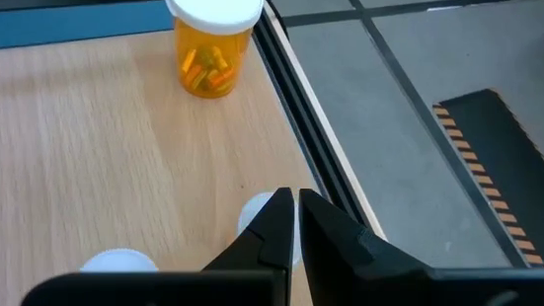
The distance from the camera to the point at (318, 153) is 209 mm.
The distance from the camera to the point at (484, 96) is 1688 mm.
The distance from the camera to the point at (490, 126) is 1604 mm.
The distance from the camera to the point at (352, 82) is 1518 mm.
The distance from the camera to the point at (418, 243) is 1251 mm.
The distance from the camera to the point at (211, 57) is 169 mm.
